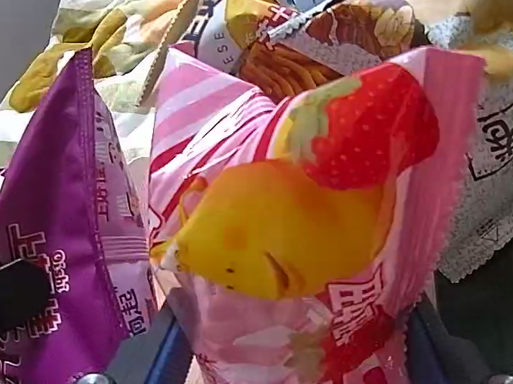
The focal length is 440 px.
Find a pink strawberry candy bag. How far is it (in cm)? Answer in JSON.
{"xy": [299, 218], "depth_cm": 8.2}
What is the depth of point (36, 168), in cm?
12.2
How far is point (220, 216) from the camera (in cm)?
8.7
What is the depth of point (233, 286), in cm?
8.9
